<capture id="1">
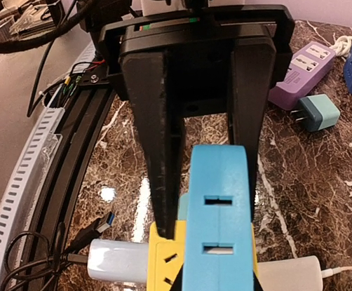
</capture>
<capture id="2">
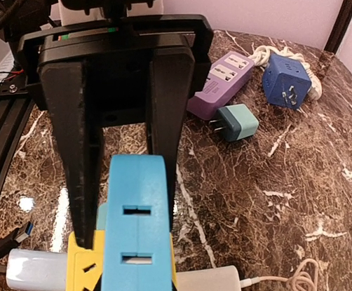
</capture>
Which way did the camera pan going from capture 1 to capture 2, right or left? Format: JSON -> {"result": "right"}
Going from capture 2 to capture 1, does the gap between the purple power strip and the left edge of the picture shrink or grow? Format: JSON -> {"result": "grow"}
